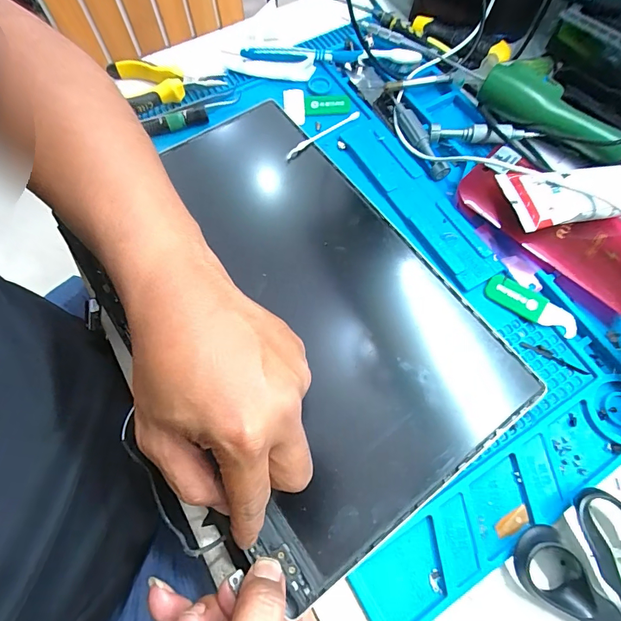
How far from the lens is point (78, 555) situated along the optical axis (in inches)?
9.54

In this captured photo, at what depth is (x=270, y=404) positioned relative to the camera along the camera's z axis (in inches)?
7.09

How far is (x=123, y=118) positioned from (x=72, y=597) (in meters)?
0.311

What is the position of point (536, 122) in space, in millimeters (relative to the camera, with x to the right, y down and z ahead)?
(203, -169, 343)

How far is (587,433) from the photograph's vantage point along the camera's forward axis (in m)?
0.270

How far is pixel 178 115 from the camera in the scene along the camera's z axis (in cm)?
36.5

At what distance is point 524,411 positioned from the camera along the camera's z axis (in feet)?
0.888

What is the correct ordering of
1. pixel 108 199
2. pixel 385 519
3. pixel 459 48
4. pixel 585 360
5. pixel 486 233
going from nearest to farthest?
pixel 108 199, pixel 385 519, pixel 585 360, pixel 486 233, pixel 459 48

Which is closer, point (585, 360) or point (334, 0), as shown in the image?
point (585, 360)

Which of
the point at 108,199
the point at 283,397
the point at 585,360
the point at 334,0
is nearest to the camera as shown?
the point at 283,397

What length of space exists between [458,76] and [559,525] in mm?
387

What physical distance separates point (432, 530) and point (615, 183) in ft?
0.963

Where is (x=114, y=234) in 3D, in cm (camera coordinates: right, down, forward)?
(-10.7, -4.1, 20.7)

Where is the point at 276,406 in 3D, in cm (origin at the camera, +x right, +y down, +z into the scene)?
(-1.6, 4.6, 18.1)

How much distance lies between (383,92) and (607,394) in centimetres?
32.1

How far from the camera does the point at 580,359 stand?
28.8 centimetres

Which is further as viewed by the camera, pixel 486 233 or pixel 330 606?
pixel 486 233

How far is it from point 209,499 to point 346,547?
0.093 metres

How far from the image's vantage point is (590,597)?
8.82 inches

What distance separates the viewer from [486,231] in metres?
0.319

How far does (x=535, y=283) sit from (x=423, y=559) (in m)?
0.218

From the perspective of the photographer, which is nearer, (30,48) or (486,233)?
(30,48)

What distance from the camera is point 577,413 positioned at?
0.899ft
